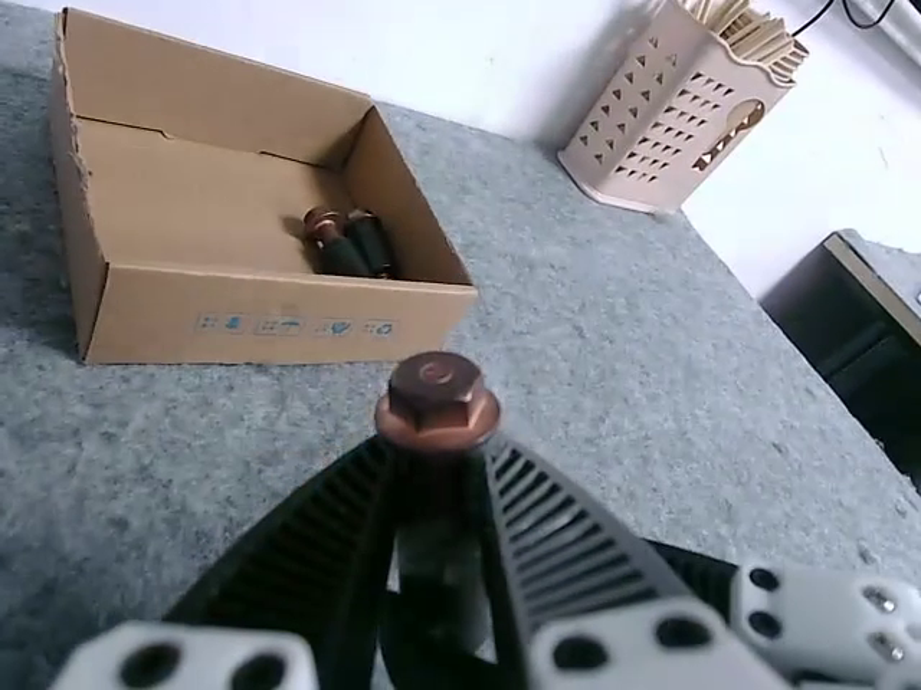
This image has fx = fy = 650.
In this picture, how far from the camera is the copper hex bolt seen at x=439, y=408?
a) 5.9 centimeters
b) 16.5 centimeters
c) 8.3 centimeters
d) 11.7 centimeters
d) 11.7 centimeters
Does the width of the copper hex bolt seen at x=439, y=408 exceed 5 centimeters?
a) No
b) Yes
a) No
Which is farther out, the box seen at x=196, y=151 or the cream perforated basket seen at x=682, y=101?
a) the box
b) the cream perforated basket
b) the cream perforated basket
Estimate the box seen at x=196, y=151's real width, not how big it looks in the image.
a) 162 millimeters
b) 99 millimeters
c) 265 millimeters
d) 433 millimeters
a) 162 millimeters
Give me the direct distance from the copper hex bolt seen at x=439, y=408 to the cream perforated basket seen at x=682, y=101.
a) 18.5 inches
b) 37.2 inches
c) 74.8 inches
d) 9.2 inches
a) 18.5 inches
